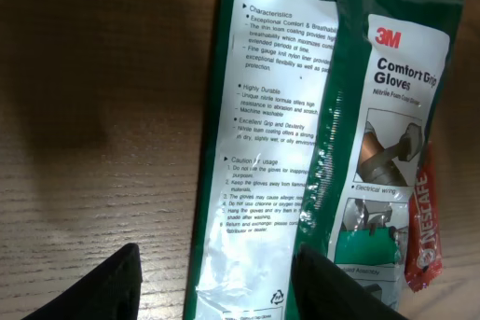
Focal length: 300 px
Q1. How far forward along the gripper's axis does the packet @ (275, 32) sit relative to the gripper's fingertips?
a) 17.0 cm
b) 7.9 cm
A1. b)

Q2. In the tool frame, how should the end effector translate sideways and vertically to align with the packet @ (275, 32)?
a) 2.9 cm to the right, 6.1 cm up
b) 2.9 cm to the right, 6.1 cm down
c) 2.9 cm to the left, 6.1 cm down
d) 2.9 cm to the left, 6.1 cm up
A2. a)

